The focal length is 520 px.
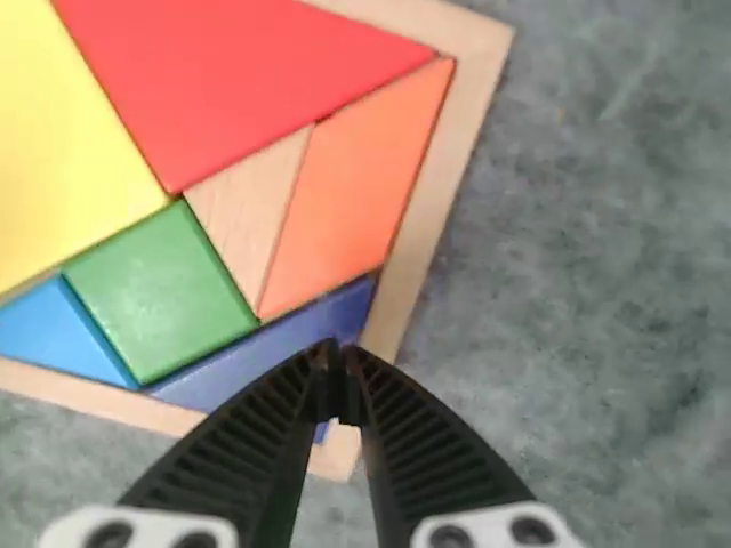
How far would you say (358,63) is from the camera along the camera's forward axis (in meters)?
0.113

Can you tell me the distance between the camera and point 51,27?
0.113 m

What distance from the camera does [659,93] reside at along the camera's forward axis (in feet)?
0.402

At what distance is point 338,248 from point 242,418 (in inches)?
1.78

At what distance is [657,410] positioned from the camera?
143 mm

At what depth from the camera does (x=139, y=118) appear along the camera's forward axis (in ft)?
0.383

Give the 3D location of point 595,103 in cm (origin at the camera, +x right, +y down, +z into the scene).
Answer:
(5.6, -3.9, 12.4)

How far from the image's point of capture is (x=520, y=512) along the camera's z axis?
0.076 metres

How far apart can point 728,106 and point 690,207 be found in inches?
0.97

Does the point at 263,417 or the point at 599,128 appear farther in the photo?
the point at 599,128

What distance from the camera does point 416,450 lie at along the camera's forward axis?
9.2 centimetres

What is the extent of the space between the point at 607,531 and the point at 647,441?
31mm

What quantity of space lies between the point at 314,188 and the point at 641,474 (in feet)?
0.400

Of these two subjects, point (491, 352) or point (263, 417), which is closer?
point (263, 417)

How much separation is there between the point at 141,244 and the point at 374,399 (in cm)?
6.7

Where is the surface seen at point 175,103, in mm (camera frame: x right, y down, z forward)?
(-41, -37, 116)

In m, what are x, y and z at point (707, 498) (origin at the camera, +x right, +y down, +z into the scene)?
(0.101, 0.067, 0.149)

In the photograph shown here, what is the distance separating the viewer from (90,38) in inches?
4.46

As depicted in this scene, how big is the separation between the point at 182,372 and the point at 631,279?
0.119 m

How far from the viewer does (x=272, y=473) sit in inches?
3.40
